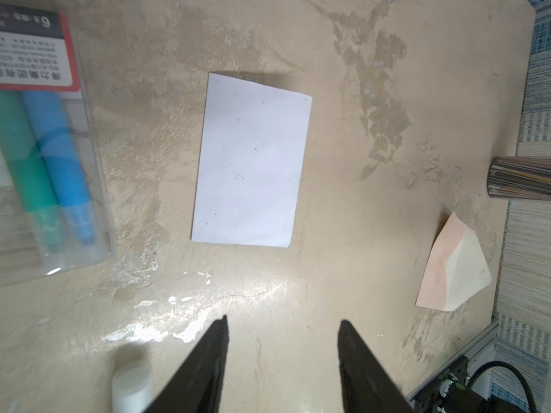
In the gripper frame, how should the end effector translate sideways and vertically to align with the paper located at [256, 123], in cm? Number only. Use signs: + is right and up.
[-1.8, 5.1]
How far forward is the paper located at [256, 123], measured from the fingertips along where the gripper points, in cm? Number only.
14.2
